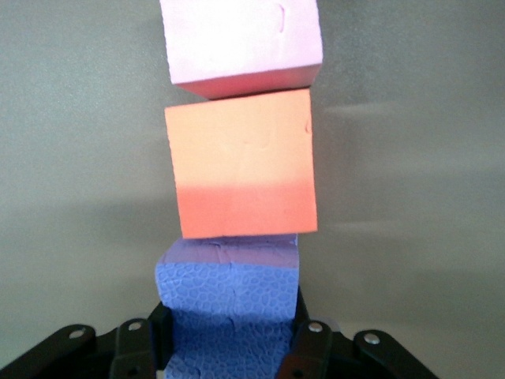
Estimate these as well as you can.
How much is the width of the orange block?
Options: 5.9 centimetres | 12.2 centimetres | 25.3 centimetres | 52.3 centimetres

5.9 centimetres

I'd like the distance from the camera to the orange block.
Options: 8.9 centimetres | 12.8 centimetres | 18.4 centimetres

12.8 centimetres

